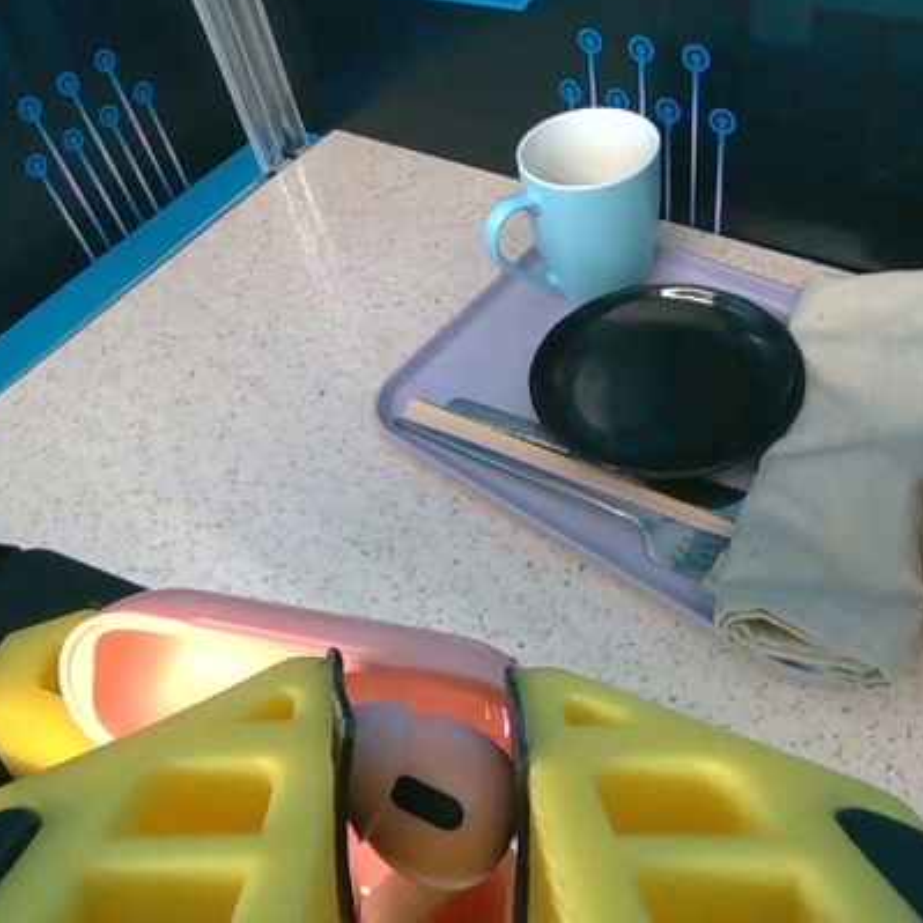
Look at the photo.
1. Placing a thin print of this photo face up on a lightbox and looking down, which side would the black plate seen at (x=655, y=380) appear on: left or right? Answer in JSON.
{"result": "right"}
2. With columns numbered from the left edge, is the column shift that would bring the grey cloth seen at (x=820, y=577) to the centre positive or negative? Answer in JSON.
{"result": "negative"}
